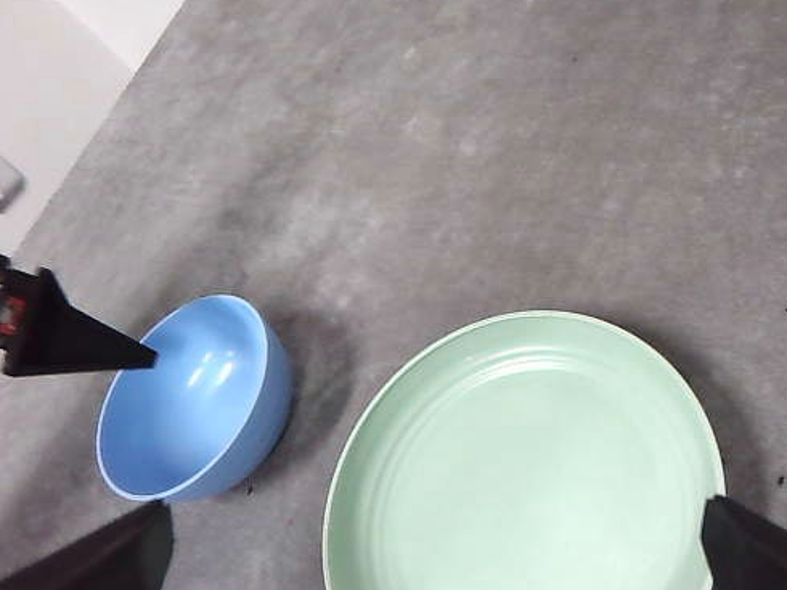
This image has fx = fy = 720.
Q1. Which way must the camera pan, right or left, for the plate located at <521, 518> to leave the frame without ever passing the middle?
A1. Left

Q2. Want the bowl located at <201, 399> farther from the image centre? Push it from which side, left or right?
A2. Right

